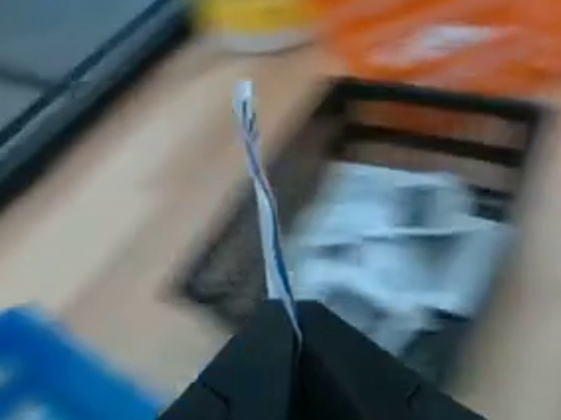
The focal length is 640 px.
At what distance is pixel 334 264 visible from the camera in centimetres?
29.8

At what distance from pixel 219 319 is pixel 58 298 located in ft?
0.365

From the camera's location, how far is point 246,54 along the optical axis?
472 millimetres

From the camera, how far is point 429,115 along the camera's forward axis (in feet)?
1.047

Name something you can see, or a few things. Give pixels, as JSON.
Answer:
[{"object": "white packet", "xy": [266, 216]}]

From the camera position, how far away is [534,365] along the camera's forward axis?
0.859 ft

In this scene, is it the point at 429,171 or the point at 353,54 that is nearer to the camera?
the point at 429,171

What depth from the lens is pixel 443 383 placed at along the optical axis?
10.02 inches

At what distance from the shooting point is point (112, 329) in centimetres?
31.1

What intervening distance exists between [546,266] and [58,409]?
217 mm

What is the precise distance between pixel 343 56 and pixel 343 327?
323 mm

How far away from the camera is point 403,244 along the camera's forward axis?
29.9 centimetres

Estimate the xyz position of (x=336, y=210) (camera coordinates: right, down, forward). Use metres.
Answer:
(0.027, 0.001, 0.322)

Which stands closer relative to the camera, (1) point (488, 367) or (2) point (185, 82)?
(1) point (488, 367)

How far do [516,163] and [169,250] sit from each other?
0.179 m

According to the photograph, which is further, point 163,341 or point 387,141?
point 387,141

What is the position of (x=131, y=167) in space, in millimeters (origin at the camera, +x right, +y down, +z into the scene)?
(-94, -27, 401)

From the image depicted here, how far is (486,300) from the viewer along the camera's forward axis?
0.280 meters
